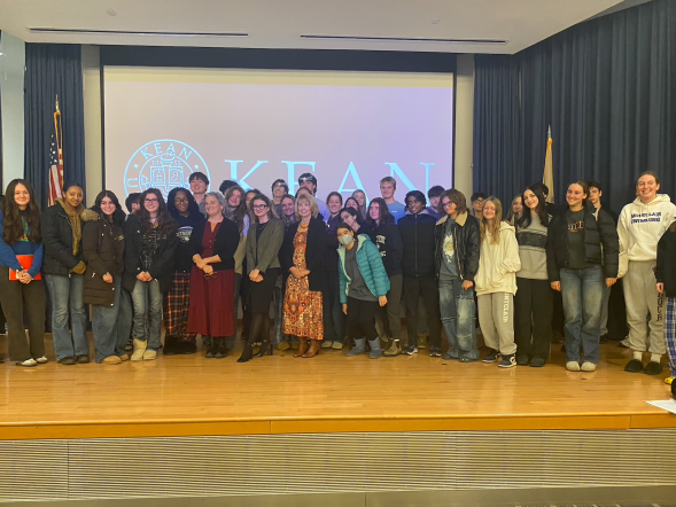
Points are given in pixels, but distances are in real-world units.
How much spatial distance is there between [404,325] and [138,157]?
12.1 feet

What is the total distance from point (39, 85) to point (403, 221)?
4470mm

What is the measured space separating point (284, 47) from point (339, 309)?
3.13 meters

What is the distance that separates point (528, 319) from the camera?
4121 millimetres

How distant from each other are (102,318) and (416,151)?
155 inches

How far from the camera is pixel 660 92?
4.73 meters

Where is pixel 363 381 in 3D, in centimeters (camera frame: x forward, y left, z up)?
(364, -18, -93)

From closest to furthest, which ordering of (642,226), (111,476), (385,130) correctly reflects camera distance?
(111,476) → (642,226) → (385,130)

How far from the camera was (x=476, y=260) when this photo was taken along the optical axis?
418 centimetres

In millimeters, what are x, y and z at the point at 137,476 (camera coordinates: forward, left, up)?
(2705, 1073, -1193)

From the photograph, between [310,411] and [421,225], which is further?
[421,225]

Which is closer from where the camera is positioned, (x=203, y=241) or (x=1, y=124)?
(x=203, y=241)

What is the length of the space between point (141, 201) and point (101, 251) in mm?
529

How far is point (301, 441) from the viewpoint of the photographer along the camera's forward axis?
2.79 m

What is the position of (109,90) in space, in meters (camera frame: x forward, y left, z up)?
(5.98, 2.70, 1.93)

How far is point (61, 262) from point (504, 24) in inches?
185

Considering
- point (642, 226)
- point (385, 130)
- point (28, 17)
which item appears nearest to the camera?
point (642, 226)

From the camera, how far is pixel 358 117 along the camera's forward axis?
6.15 metres

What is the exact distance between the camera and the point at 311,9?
4.76m

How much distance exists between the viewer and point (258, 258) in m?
4.35

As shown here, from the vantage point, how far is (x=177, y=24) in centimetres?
508

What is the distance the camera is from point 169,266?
14.1 ft
